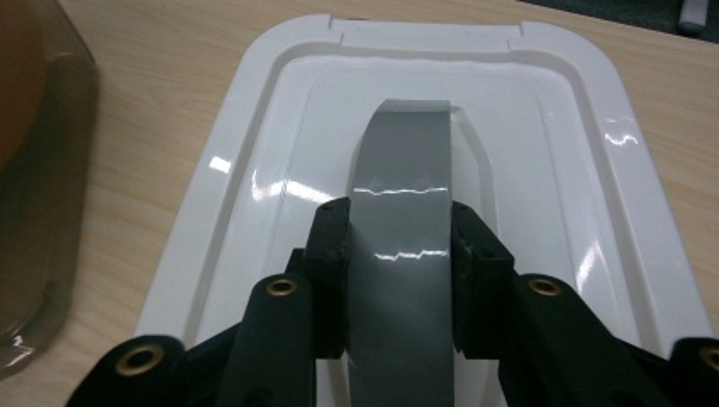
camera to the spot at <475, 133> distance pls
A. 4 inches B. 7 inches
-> B
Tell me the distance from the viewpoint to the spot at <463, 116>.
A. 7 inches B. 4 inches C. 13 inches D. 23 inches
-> A
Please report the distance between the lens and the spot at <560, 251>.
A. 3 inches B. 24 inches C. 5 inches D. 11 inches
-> C
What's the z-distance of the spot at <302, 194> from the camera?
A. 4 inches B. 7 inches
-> B
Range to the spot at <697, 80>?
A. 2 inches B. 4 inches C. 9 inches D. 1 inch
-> C
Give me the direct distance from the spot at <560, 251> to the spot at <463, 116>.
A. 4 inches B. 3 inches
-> B
